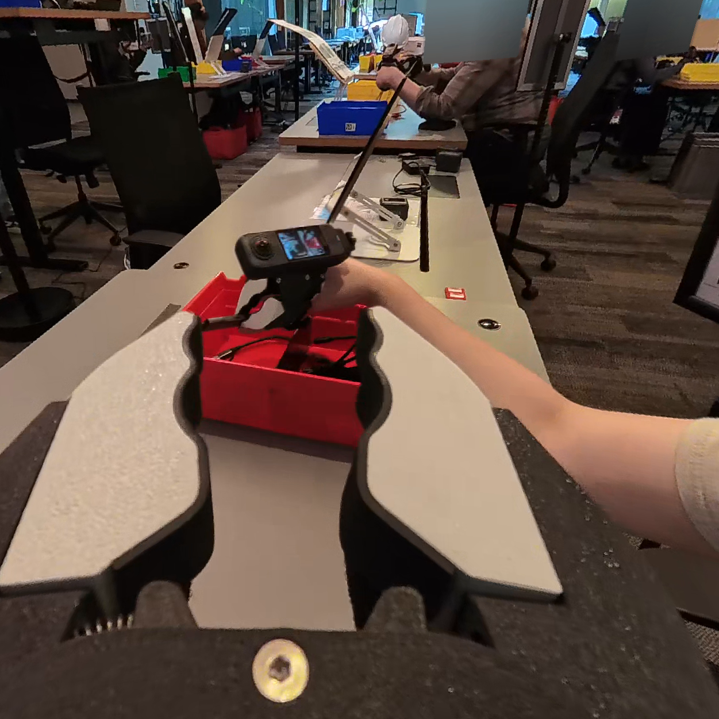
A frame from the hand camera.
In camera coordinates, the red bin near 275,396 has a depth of 0.504 m.
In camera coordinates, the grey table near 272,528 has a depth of 0.444 m.
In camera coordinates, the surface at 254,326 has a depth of 0.554 m.
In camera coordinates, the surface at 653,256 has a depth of 2.972 m.
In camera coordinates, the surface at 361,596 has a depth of 0.400 m.
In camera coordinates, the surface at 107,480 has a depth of 0.070 m.
